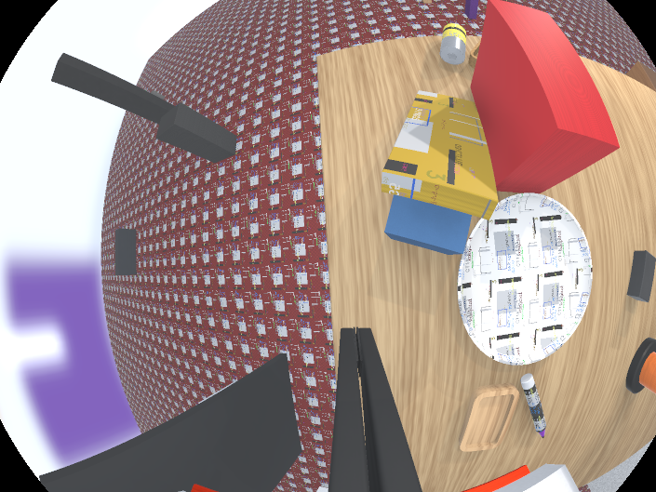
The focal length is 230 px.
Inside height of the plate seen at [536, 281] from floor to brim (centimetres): 1.7
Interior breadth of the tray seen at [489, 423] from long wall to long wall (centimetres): 4.4
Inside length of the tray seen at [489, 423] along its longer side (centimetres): 8.2
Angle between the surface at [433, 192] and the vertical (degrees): 35
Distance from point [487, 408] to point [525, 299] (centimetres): 13.2
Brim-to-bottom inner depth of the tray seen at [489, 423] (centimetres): 0.8
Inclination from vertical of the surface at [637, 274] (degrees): 0
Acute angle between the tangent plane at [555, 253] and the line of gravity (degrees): 90
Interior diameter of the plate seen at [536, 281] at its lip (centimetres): 16.5
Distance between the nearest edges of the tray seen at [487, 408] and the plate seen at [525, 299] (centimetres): 3.4
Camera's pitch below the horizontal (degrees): 70
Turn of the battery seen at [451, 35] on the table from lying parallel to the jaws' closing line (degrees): 71
